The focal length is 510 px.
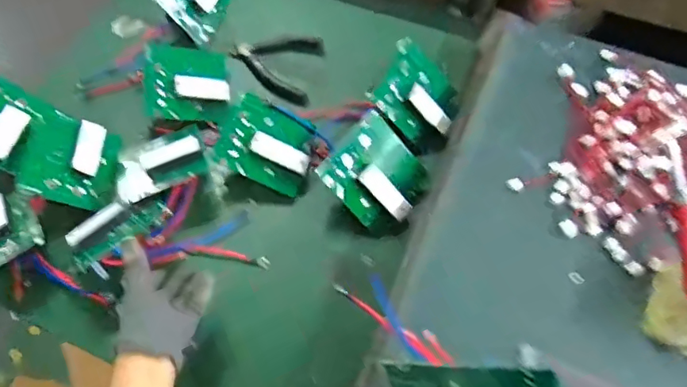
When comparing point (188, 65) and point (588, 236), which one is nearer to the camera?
point (588, 236)

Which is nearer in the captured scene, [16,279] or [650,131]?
[16,279]

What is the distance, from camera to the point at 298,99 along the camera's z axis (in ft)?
2.71

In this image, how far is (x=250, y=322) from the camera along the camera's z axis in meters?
0.67

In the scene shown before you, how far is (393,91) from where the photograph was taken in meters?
0.75

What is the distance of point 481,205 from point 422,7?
4.654 feet

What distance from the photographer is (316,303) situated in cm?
67.6

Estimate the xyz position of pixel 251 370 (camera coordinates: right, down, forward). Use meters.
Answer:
(-0.121, 0.229, 0.656)

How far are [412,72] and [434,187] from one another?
0.17 m

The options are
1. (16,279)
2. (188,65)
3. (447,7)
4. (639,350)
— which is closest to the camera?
(16,279)

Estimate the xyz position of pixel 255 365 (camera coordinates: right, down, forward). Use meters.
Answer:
(-0.116, 0.222, 0.657)

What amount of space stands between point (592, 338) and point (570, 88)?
0.34 metres

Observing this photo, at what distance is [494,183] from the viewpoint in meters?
0.75

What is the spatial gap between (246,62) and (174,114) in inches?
6.52

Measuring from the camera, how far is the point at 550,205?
2.304 feet

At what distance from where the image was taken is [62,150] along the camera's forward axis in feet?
2.21

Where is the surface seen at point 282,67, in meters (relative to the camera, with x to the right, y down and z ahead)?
(-0.108, -0.216, 0.862)

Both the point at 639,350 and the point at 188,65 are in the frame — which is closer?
the point at 639,350

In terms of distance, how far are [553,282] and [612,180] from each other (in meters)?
0.15

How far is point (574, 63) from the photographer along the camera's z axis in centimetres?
81.2

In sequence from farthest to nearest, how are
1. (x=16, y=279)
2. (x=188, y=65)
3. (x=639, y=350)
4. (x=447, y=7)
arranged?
1. (x=447, y=7)
2. (x=188, y=65)
3. (x=639, y=350)
4. (x=16, y=279)

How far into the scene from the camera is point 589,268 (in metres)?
0.69

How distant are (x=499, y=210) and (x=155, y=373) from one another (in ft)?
1.63
